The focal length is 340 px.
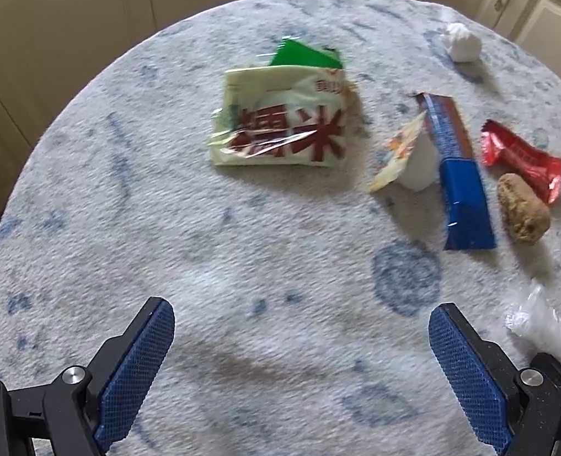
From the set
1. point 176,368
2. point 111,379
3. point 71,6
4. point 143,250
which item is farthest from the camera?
point 71,6

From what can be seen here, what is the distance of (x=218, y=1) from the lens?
2.293 ft

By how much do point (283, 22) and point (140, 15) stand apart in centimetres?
59.1

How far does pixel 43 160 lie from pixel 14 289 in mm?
80

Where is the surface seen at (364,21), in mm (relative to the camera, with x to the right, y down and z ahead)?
(71, -177, 248)

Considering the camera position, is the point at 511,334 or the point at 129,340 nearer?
the point at 129,340

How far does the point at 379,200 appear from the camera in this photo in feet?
0.574

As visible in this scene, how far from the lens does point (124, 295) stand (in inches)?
5.72

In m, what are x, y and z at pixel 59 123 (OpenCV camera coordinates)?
(-0.147, -0.066, 0.184)

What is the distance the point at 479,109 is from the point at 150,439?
28.9 centimetres

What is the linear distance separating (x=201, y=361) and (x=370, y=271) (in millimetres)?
88

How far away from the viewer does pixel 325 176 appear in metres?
0.178

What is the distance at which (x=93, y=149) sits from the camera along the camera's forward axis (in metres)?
0.177

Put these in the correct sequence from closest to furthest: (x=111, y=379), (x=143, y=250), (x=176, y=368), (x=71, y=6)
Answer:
(x=111, y=379), (x=176, y=368), (x=143, y=250), (x=71, y=6)

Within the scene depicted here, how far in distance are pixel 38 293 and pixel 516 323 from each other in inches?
9.65

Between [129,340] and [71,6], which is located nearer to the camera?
[129,340]

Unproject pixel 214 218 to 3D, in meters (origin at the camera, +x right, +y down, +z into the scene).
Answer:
(-0.032, -0.005, 0.165)

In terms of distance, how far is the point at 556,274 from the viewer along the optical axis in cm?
16.2

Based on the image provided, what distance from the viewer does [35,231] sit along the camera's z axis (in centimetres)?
15.4

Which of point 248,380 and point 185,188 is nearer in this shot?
point 248,380

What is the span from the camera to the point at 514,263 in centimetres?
16.4

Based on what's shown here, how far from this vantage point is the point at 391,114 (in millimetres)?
202

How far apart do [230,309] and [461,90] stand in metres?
0.226
